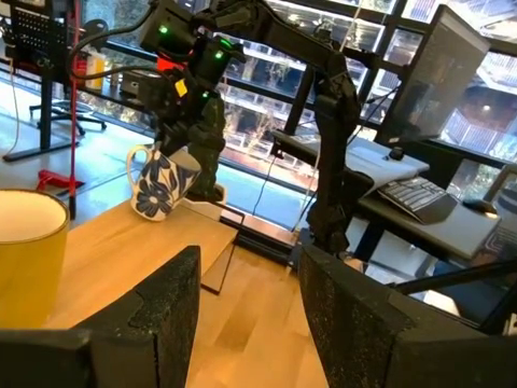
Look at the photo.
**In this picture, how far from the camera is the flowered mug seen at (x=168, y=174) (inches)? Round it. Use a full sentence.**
From the lens, the flowered mug seen at (x=168, y=174) is about 22 in away.

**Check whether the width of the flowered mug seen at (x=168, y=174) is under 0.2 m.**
yes

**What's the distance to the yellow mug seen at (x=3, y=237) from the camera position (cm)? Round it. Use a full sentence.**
From where the picture was taken, the yellow mug seen at (x=3, y=237) is about 29 cm away.

